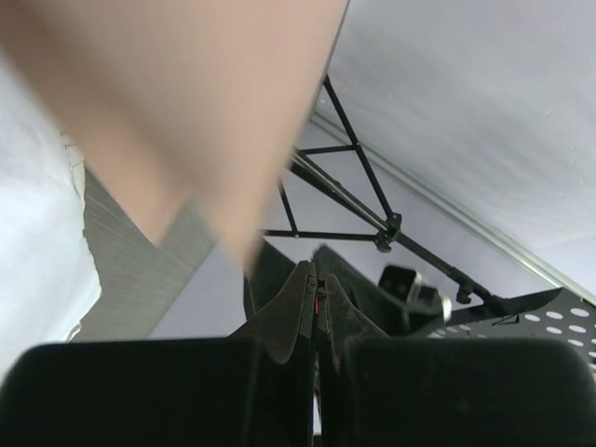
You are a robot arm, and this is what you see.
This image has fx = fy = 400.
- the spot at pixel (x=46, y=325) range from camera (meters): 0.315
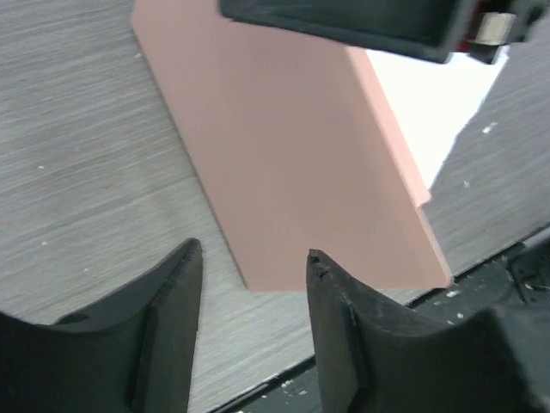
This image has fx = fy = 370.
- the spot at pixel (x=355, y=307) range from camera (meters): 0.083
